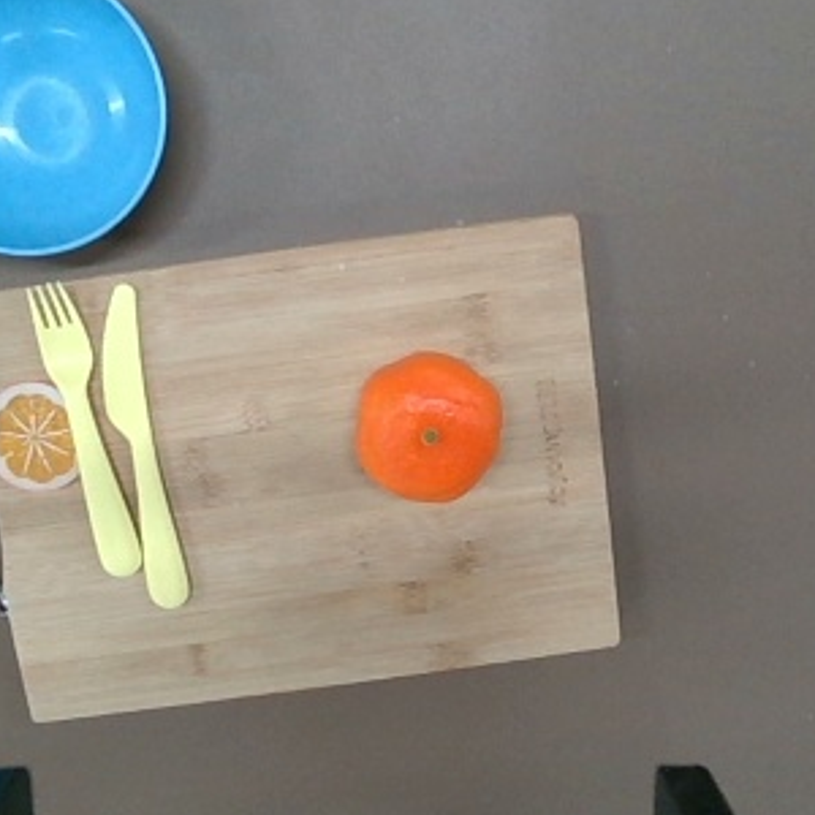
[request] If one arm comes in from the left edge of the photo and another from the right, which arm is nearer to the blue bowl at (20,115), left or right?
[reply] left
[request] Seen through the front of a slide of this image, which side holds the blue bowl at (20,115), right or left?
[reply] left
